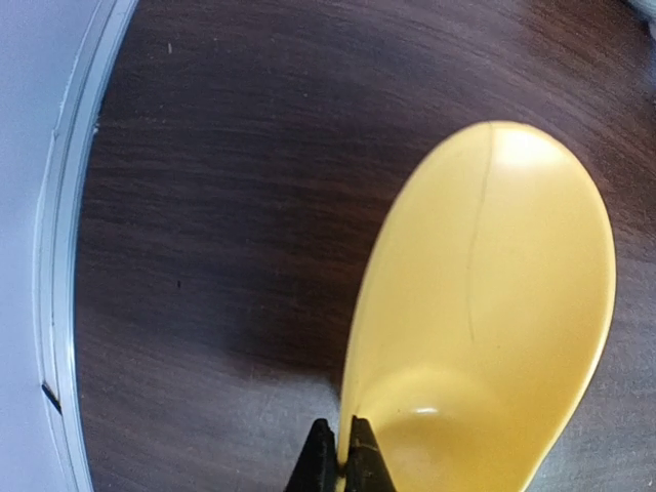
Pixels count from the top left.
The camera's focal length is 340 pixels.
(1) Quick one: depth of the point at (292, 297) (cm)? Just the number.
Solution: 10.9
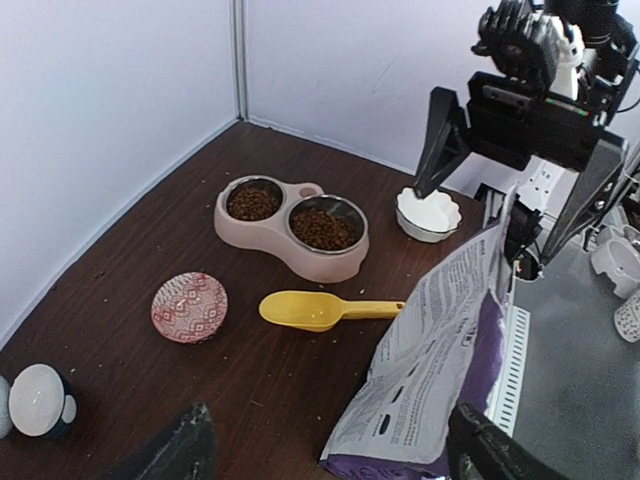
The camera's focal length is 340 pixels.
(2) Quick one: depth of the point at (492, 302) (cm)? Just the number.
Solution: 19.4
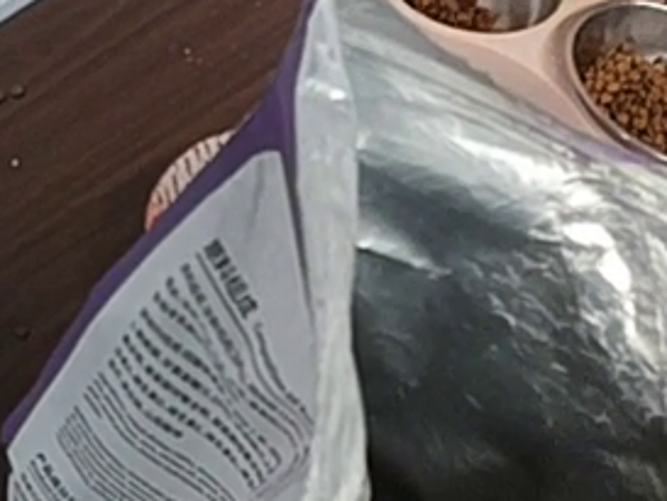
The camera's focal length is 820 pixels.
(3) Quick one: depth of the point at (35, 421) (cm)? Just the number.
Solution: 15.1
